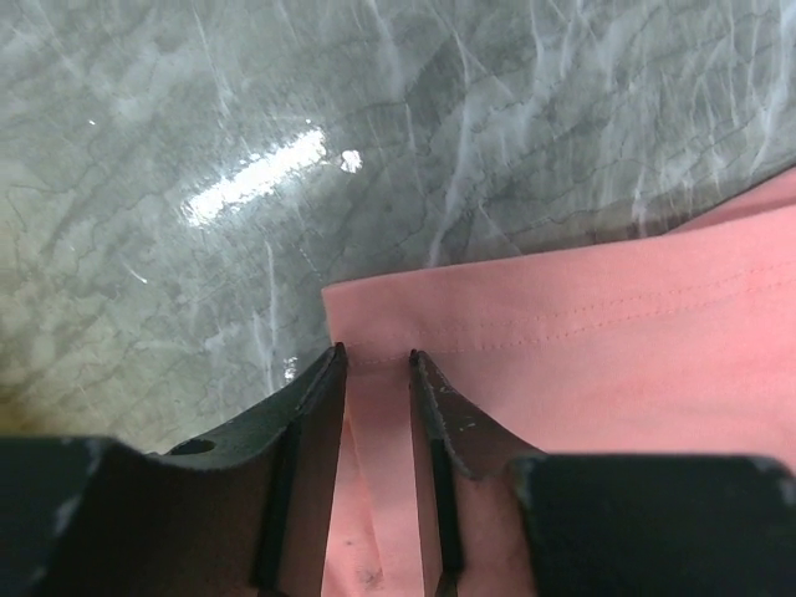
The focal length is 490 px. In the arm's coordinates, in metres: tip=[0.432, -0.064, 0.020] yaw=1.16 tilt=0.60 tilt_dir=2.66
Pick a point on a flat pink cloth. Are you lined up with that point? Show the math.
Flat pink cloth: pixel (597, 336)
Going straight down, the gripper lands at: (376, 357)
Offset right in the picture ≈ 0.068 m
Offset up in the picture ≈ 0.008 m
Picture right, in the arm's axes = (cos(yaw), sin(yaw)) = (cos(1.16), sin(1.16)) = (0.399, 0.917)
Picture up, in the arm's axes = (-sin(yaw), cos(yaw)) = (-0.917, 0.399)
Move = offset right * picture right + offset up * picture up = 0.068 * (0.399, 0.917) + 0.008 * (-0.917, 0.399) = (0.020, 0.066) m
Goal = tip + move = (0.432, -0.064) + (0.020, 0.066) = (0.452, 0.002) m
Distance to move = sqrt(0.020^2 + 0.066^2) = 0.069 m
Lined up (within 0.02 m)? 0.069 >= 0.02, so no
